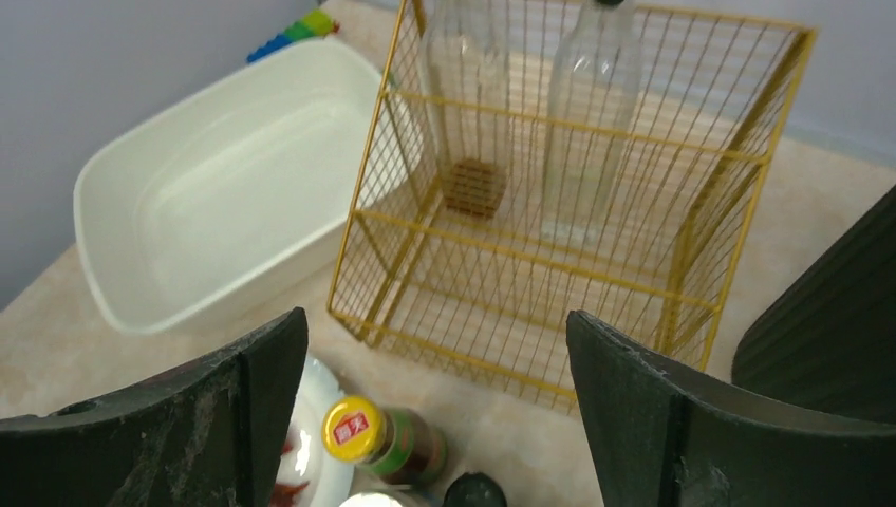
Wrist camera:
> Of the left or right border of the picture, which does the white plate seen at 309,465 sit nearer to?
Left
> Seen from the wrist camera, if a straight sideways move brings the gripper against the yellow round bottle cap seen at 353,433, which side of the yellow round bottle cap seen at 353,433, left or right, gets touched?
Right
> Facing the same way as the lens, would the white plate seen at 309,465 be off to your right or left?
Left
